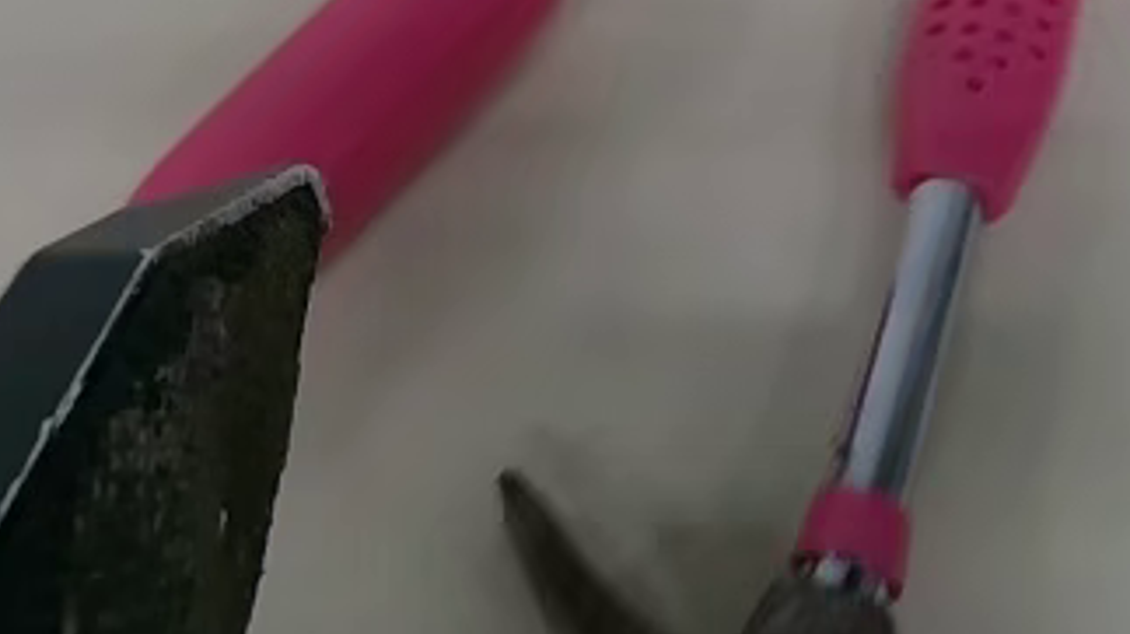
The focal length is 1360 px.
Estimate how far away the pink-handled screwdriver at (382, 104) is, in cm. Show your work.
Physical span ≈ 2.3 cm
Opposite edges: (303, 25), (436, 158)
Apparent span = √((436 - 303)² + (158 - 25)²) = 188 px
Distance from the camera = focal length · physical span / apparent span = 1360 · 2.3 / 188 = 16.6 cm
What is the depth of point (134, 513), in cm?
6.7
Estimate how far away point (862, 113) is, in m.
0.17
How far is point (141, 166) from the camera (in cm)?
16.6
